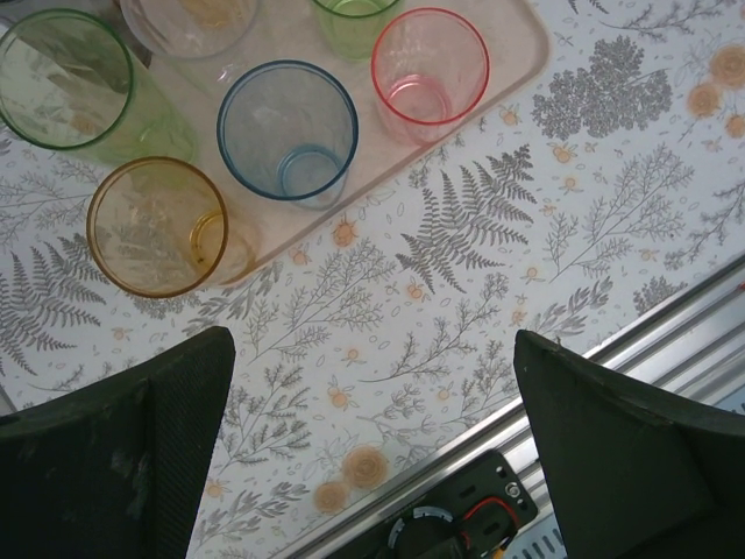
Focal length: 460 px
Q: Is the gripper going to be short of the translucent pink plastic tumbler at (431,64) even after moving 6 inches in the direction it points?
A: yes
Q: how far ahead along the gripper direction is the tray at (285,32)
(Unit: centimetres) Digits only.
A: 35.0
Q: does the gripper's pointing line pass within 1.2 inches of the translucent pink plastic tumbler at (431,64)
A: no
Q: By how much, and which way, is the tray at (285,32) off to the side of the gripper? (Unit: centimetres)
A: left by 8.0
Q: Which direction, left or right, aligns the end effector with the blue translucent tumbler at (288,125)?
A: left
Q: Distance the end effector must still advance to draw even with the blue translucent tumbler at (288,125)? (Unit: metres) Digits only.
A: 0.231
